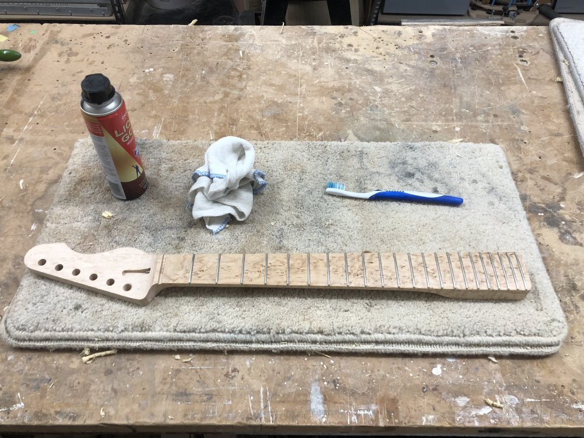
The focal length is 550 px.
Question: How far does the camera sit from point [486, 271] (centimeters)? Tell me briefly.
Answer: Looking through the camera, point [486, 271] is about 70.0 centimeters away.

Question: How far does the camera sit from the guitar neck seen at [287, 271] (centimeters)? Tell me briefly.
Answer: Looking through the camera, the guitar neck seen at [287, 271] is about 69.9 centimeters away.

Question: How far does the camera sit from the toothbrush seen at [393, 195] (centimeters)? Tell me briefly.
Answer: Looking through the camera, the toothbrush seen at [393, 195] is about 80.1 centimeters away.

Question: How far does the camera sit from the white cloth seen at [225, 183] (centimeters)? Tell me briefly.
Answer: Looking through the camera, the white cloth seen at [225, 183] is about 75.2 centimeters away.

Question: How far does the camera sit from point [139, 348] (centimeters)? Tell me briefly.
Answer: Looking through the camera, point [139, 348] is about 67.5 centimeters away.

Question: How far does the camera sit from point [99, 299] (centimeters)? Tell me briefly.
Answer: Looking through the camera, point [99, 299] is about 69.7 centimeters away.

